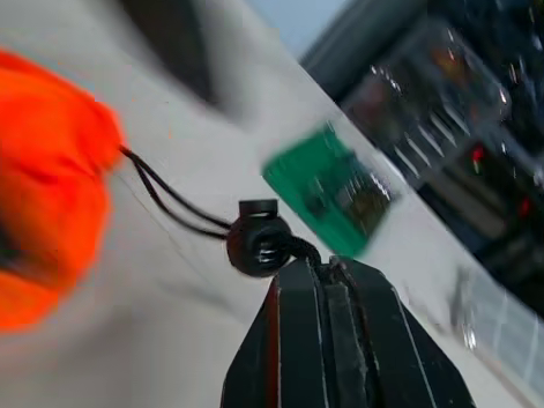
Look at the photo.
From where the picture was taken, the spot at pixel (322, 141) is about 44.2 cm away.
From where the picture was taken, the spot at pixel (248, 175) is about 34.6 cm away.
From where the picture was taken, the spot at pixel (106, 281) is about 20.9 cm away.
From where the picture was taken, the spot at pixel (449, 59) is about 41.0 cm away.
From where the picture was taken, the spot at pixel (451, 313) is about 41.7 cm away.
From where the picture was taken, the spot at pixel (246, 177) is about 34.2 cm away.
